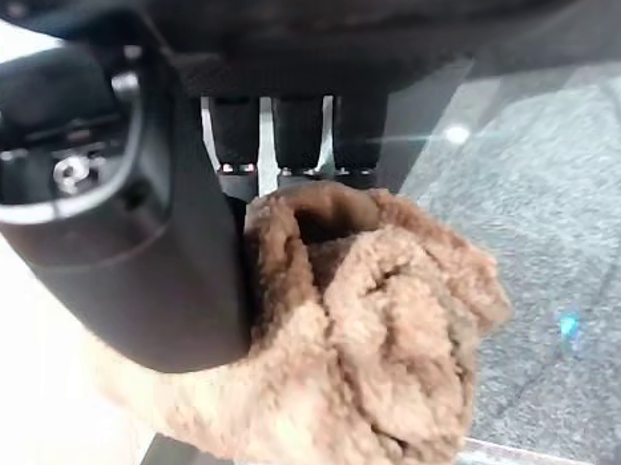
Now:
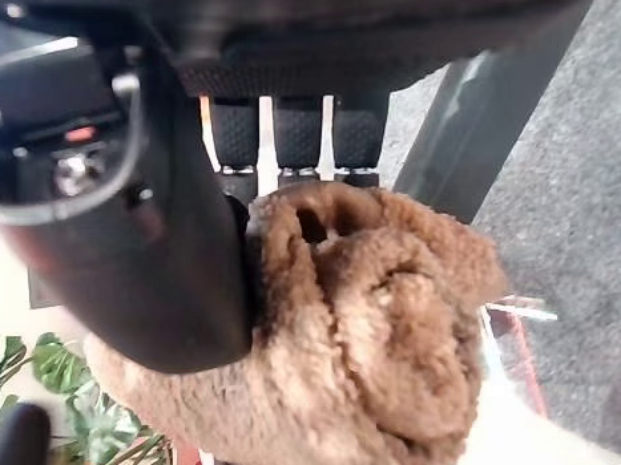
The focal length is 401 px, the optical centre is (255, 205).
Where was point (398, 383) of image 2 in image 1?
moved
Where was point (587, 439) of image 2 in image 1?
out of view
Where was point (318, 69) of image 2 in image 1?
on the gripper
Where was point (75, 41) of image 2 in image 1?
moved
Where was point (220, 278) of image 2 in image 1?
on the gripper
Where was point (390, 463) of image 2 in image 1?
moved
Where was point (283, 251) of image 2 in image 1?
moved
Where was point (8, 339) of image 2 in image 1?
out of view
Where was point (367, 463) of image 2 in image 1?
moved
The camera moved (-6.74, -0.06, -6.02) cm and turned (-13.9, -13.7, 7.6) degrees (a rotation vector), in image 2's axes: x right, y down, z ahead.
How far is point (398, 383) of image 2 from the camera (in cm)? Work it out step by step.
Match in image 1: it moved, so can't triangulate
Depth by eye: about 7.9 cm
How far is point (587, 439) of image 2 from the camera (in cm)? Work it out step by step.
Match in image 1: out of view, so can't triangulate
Depth by eye: about 53.0 cm
